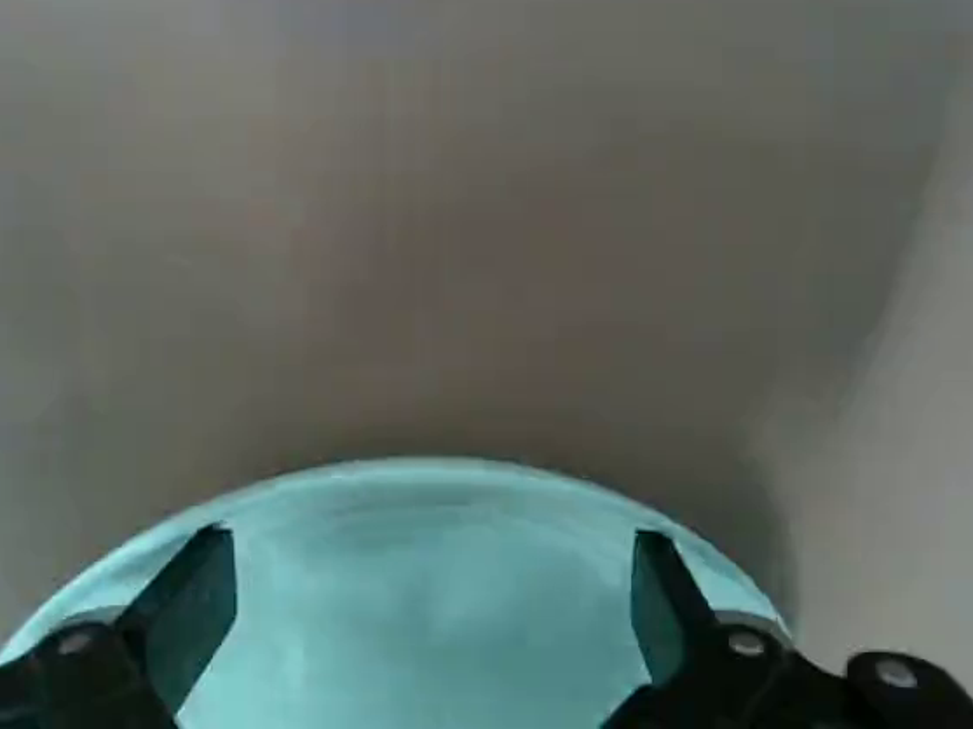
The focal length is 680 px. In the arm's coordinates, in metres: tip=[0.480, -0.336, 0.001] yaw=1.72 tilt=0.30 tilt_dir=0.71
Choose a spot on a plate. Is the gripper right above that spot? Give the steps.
Plate: at (436, 562)
Going straight down, the gripper lands at: (438, 539)
Offset right in the picture ≈ -0.001 m
Offset up in the picture ≈ -0.005 m
Picture right, in the arm's axes = (cos(yaw), sin(yaw)) = (cos(1.72), sin(1.72)) = (-0.149, 0.989)
Picture up, in the arm's axes = (-sin(yaw), cos(yaw)) = (-0.989, -0.149)
Move = offset right × picture right + offset up × picture up = -0.001 × (-0.149, 0.989) + (-0.005) × (-0.989, -0.149) = (0.005, 0.000) m
New position = tip + move = (0.480, -0.336) + (0.005, 0.000) = (0.485, -0.336) m
Distance to move = √(0.005² + 0.000²) = 0.005 m
Lined up (within 0.02 m)? 0.005 < 0.02, so yes
